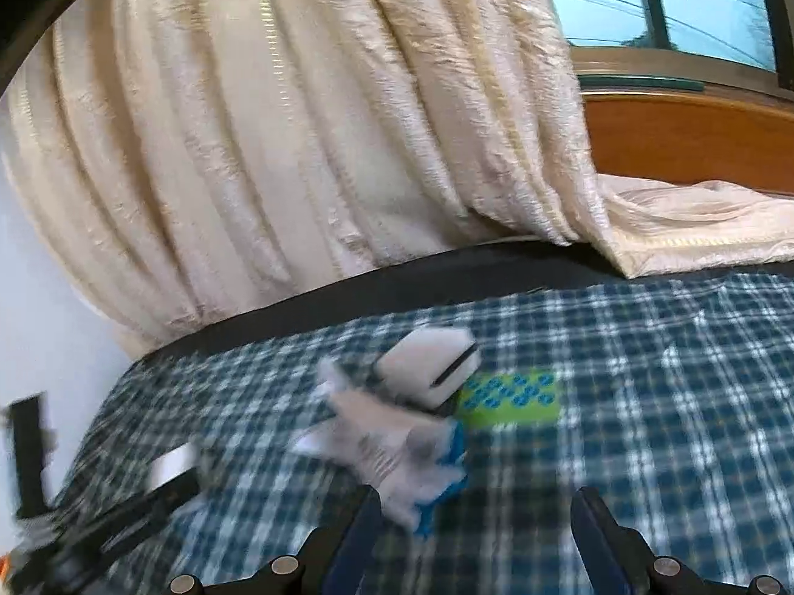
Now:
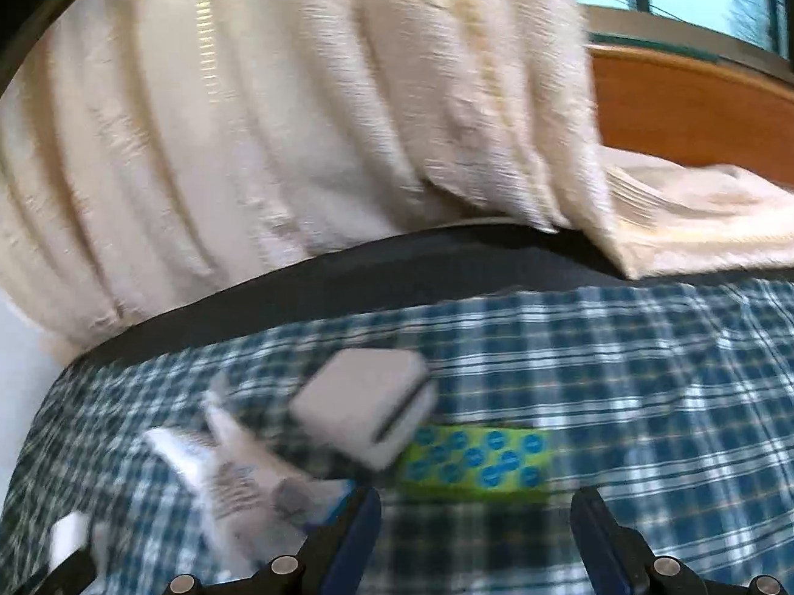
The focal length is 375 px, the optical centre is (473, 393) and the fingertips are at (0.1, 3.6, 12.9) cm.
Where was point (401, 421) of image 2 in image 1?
[453, 372]
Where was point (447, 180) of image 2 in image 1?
[487, 208]
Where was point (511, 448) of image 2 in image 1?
[531, 383]
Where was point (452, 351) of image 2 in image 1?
[493, 332]
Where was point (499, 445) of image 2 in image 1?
[523, 382]
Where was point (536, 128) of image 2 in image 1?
[548, 168]
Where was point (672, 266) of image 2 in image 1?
[663, 267]
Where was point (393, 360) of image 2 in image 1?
[449, 334]
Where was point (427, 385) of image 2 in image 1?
[474, 353]
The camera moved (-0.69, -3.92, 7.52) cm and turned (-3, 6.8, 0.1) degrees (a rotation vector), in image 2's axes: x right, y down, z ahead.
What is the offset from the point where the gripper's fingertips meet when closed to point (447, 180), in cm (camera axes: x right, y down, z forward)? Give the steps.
Match in image 1: (487, 208)
Lens distortion: too large to triangulate
Depth ≈ 19.3 cm
Right of the camera ≈ -1.5 cm
Down from the camera ≈ -12.5 cm
Offset = (right, down, depth) - fingertips = (-1.5, -12.5, 19.3) - (0.1, 3.6, 12.9) = (-1.6, -16.1, 6.4) cm
Between the fingers? no
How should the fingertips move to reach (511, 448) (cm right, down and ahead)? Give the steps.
Match in image 1: (531, 383)
Lens distortion: small
Without the rotation = (531, 383) rotated by (3, -6.8, -0.1) degrees = (486, 363)
Disparity in y = 363 - 448 = -85 px
Pixels from centre = 363 - 393 = -30 px
Depth = (focal length * move down - pixels from centre * move ahead) / disparity = (375 * (-3.92) - (-30) * 7.52) / (-85) = (-1470 - (-225.6)) / (-85) = -1244.4 / (-85) = 14.6 cm
Right of the camera = (x - centre x) * depth / focal length = (511 - 473) * 14.6 / 375 = 1.5 cm
Down from the camera = (y - centre y) * depth / focal length = (448 - 393) * 14.6 / 375 = 2.1 cm
Offset = (right, down, depth) - fingertips = (1.5, 2.1, 14.6) - (0.1, 3.6, 12.9) = (1.4, -1.5, 1.7) cm
Between the fingers? no
